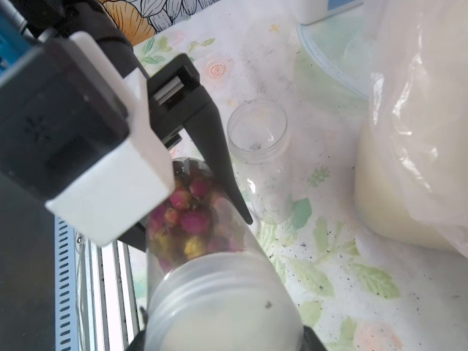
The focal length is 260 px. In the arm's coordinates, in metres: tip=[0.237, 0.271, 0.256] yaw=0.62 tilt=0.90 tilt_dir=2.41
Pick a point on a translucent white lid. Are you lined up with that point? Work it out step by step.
Translucent white lid: pixel (218, 332)
Going straight down, the gripper lands at: (223, 340)
Offset right in the image: about 0.004 m
Offset up in the image: about 0.003 m
Image right, in the arm's axes = (cos(yaw), sin(yaw)) = (cos(0.62), sin(0.62)) = (0.814, 0.581)
Image up, in the arm's axes = (-sin(yaw), cos(yaw)) = (-0.581, 0.814)
Move = offset right * image right + offset up * image up = 0.004 * (0.814, 0.581) + 0.003 * (-0.581, 0.814) = (0.002, 0.005) m
New position = tip + move = (0.237, 0.271) + (0.002, 0.005) = (0.239, 0.276) m
Length of the move = sqrt(0.002^2 + 0.005^2) = 0.005 m
Lined up (within 0.02 m)? 0.005 < 0.02, so yes
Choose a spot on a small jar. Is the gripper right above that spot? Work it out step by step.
Small jar: pixel (258, 130)
Going straight down, the gripper lands at: (223, 340)
Offset right in the image: about 0.011 m
Offset up in the image: about 0.137 m
Image right, in the arm's axes = (cos(yaw), sin(yaw)) = (cos(0.62), sin(0.62)) = (0.814, 0.581)
Image up, in the arm's axes = (-sin(yaw), cos(yaw)) = (-0.581, 0.814)
Move = offset right * image right + offset up * image up = 0.011 * (0.814, 0.581) + 0.137 * (-0.581, 0.814) = (-0.071, 0.118) m
New position = tip + move = (0.237, 0.271) + (-0.071, 0.118) = (0.166, 0.389) m
Length of the move = sqrt((-0.071)^2 + 0.118^2) = 0.138 m
Lined up (within 0.02 m)? 0.138 >= 0.02, so no
